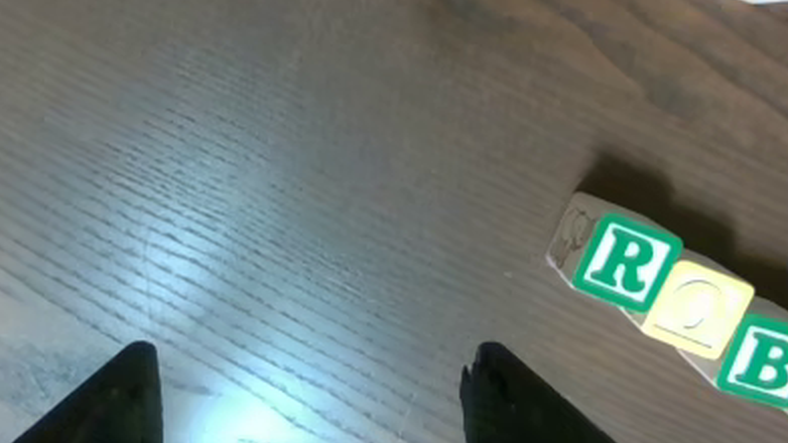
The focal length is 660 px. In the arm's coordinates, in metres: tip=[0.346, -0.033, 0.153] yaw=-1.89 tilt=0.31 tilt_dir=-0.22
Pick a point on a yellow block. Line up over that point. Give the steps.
Yellow block: at (702, 301)
Spot straight below the gripper: (319, 176)
Error right in the picture ~ 0.133 m
Error up in the picture ~ -0.035 m
Picture right, in the arm's axes = (cos(yaw), sin(yaw)) = (cos(-1.89), sin(-1.89)) = (-0.314, -0.949)
Picture up, in the arm's axes = (-sin(yaw), cos(yaw)) = (0.949, -0.314)
Move = error right * picture right + error up * picture up = 0.133 * (-0.314, -0.949) + (-0.035) * (0.949, -0.314) = (-0.075, -0.115) m
Target = tip + move = (0.346, -0.033) + (-0.075, -0.115) = (0.271, -0.148) m
Length of the move = sqrt((-0.075)**2 + (-0.115)**2) = 0.137 m
Lined up to begin with (within 0.02 m)? 0.137 >= 0.02, so no
